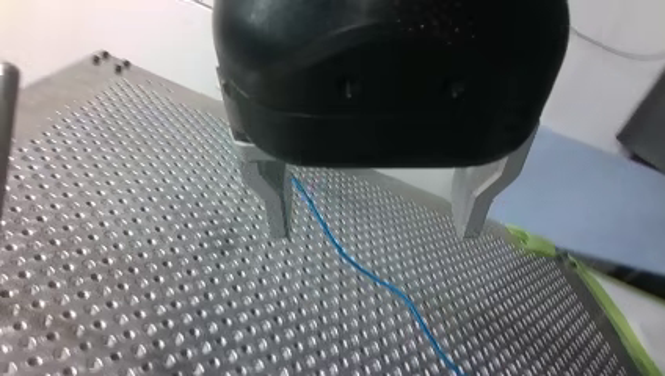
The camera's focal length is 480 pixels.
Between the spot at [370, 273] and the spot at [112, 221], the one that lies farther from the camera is the spot at [370, 273].
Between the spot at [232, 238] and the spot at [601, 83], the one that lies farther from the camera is the spot at [601, 83].
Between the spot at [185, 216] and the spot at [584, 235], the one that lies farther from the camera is the spot at [584, 235].
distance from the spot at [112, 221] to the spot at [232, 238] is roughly 0.107m
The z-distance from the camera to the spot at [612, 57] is 1.280m.
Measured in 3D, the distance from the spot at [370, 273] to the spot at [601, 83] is 1.135m.
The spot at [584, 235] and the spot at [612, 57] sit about 0.650m from each other.
